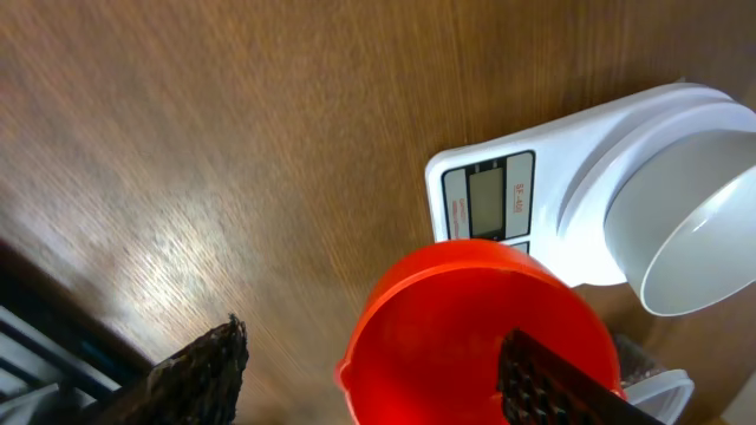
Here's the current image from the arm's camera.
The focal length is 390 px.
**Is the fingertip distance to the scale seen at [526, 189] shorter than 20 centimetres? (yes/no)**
Yes

